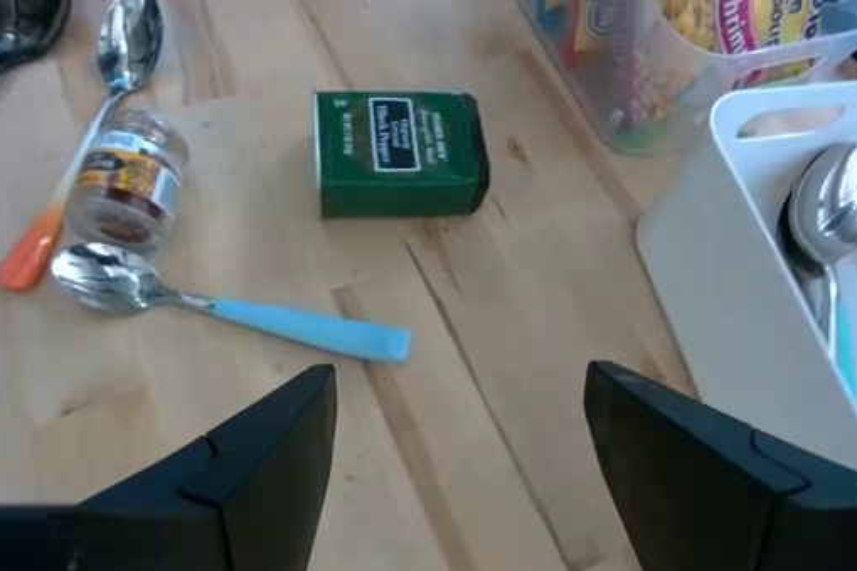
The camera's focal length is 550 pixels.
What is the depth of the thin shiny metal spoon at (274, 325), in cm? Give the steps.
Physical span ≈ 14.8 cm
Edge pixels: (53, 263), (400, 361)
Span in the image = sqrt((400 - 53)^2 + (361 - 263)^2) = 361 px
Distance = focal length * physical span / span in the image = 550 * 14.8 / 361 = 22.5 cm
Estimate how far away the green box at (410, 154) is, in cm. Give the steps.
Physical span ≈ 7.9 cm
Edge pixels: (317, 154), (485, 154)
Span in the image = 485 - 317 = 168 px
Distance = focal length * physical span / span in the image = 550 * 7.9 / 168 = 25.9 cm
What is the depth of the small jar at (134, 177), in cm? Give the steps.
Physical span ≈ 5.8 cm
Edge pixels: (111, 242), (156, 117)
Span in the image = sqrt((156 - 111)^2 + (242 - 117)^2) = 133 px
Distance = focal length * physical span / span in the image = 550 * 5.8 / 133 = 24.0 cm
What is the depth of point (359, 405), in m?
0.237
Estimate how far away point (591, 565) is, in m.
0.223
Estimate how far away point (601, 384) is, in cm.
11.2
